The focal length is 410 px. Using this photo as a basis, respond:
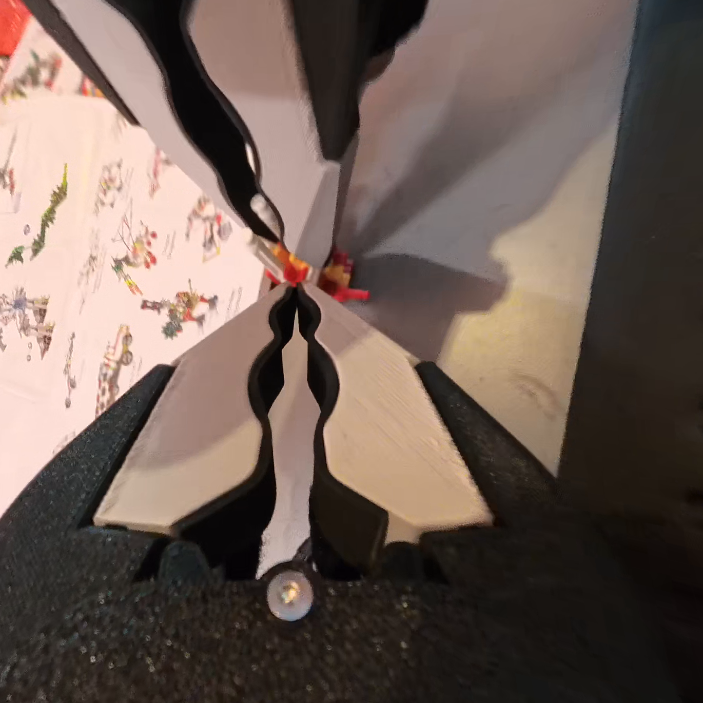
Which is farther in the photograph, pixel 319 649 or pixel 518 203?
pixel 518 203

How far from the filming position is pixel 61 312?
0.223 meters

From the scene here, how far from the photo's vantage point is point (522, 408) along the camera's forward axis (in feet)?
0.477

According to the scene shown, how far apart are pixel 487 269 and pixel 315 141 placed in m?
0.086

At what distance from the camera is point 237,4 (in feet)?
0.228

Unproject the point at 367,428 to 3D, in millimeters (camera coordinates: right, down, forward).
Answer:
(2, 14, 81)

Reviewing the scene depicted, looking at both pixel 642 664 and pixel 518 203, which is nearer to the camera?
pixel 642 664

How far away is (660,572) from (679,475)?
0.023 meters

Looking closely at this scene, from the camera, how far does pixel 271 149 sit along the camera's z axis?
0.322 ft

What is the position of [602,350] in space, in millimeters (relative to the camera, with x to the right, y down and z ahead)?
(69, -1, 127)

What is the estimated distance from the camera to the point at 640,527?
0.378 feet

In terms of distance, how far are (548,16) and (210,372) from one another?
7.10 inches

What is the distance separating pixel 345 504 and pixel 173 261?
16.2 cm

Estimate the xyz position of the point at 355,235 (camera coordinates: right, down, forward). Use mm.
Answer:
(0, -50, 174)

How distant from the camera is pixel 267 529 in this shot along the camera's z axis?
0.168 meters

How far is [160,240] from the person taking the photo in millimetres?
193

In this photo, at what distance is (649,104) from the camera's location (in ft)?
0.423

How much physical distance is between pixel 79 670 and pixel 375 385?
0.213ft

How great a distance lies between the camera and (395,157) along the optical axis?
0.567 ft

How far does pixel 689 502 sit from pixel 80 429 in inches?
9.36
